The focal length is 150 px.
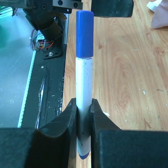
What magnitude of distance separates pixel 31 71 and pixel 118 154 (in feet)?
1.679

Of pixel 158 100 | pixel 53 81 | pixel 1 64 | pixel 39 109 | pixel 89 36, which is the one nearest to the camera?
pixel 89 36

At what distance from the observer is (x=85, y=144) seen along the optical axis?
121 millimetres

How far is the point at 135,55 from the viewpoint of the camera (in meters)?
0.402

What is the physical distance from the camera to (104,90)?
15.08 inches

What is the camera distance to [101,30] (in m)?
0.493

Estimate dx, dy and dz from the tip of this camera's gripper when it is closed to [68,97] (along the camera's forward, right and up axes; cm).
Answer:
(26.1, -4.3, -1.7)

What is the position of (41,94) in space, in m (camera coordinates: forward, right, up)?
(0.445, -0.123, -0.029)

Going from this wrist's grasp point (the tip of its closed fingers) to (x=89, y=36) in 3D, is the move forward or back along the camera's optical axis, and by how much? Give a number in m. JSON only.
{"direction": "back", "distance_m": 0.049}

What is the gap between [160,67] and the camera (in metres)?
0.360

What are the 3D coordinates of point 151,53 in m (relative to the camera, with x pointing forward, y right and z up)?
(0.386, 0.178, 0.079)

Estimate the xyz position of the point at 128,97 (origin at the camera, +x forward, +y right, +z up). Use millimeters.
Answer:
(352, 104, -32)

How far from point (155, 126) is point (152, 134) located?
1.019 ft

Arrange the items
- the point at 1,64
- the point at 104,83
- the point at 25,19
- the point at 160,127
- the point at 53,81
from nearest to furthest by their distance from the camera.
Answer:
the point at 160,127 < the point at 104,83 < the point at 53,81 < the point at 1,64 < the point at 25,19

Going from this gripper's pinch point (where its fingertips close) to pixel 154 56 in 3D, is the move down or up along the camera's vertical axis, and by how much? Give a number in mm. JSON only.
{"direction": "up", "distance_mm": 89}

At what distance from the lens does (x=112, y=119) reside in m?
0.340

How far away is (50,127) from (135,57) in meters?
0.366

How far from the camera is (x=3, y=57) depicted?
596 millimetres

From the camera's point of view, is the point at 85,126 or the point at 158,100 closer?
the point at 85,126

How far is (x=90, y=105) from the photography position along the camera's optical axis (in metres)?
0.118

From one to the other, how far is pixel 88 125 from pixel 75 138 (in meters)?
0.017

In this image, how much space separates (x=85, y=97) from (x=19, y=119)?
0.374m

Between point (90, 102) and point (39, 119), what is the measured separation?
322 mm

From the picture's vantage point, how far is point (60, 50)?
1.638ft

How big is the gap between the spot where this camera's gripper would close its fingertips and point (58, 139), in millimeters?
95

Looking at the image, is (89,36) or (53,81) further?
(53,81)

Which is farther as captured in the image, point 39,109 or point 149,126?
point 39,109
